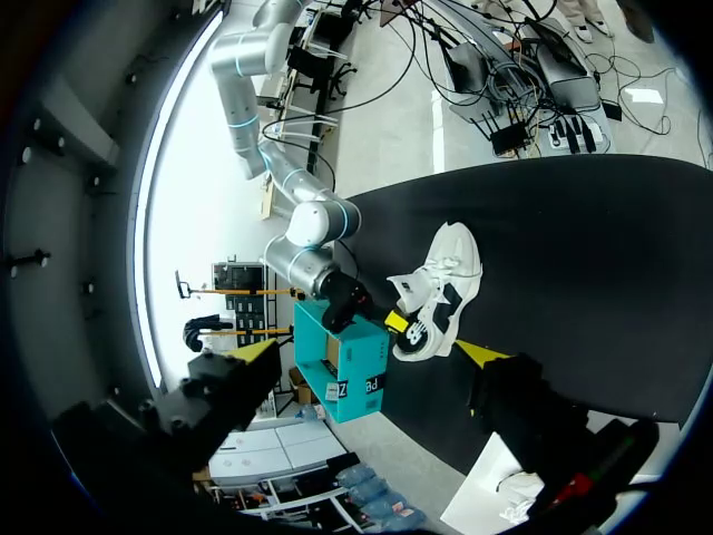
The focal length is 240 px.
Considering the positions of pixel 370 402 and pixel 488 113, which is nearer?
pixel 370 402

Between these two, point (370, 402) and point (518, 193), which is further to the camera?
point (370, 402)

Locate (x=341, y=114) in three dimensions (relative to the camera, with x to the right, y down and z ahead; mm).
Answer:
(-277, -2000, 2721)

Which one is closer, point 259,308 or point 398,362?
point 398,362

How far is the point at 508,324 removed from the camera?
0.347 metres

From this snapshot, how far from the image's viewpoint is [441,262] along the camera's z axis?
40.1 cm

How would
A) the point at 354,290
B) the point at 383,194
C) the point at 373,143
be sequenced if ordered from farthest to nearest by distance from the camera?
the point at 373,143 > the point at 383,194 > the point at 354,290

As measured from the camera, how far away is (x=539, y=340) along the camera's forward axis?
29.0 cm

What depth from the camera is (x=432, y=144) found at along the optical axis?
146.9 centimetres

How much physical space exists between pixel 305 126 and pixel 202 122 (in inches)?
65.44

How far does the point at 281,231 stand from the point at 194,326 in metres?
1.794

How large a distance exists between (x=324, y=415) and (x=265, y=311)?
1740 mm

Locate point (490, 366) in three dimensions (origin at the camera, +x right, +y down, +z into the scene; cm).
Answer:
(4.7, 3.8, 7.0)

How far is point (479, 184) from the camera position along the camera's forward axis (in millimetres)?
404

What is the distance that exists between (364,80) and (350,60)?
36.34 inches

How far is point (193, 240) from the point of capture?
8.391 ft

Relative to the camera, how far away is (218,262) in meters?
2.572

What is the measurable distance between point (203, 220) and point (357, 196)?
2.815 metres

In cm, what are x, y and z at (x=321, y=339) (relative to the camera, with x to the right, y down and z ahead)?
(-17.3, 33.0, 95.7)

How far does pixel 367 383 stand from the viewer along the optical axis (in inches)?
23.68

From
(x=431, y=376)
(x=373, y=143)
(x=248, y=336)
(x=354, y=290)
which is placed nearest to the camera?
(x=354, y=290)

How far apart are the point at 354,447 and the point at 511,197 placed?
3.122 meters

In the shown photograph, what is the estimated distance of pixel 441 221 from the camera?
1.609 ft
